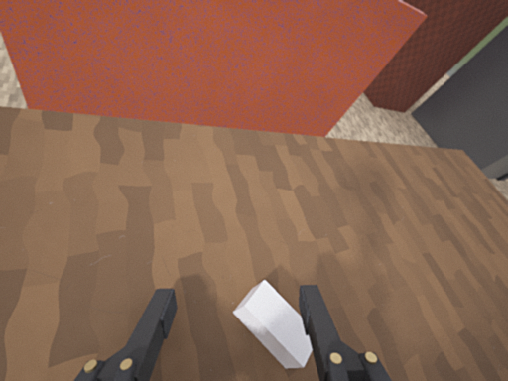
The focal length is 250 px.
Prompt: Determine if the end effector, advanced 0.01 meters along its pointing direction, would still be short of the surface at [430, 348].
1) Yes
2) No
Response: 1

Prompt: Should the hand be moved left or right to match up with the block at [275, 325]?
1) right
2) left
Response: 1

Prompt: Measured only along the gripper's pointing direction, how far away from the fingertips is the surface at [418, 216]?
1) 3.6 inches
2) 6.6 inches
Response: 2

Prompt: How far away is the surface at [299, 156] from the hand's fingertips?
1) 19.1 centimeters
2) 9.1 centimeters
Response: 1

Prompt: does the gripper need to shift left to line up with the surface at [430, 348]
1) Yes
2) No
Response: 2

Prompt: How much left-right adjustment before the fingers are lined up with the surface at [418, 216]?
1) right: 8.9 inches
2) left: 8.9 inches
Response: 1

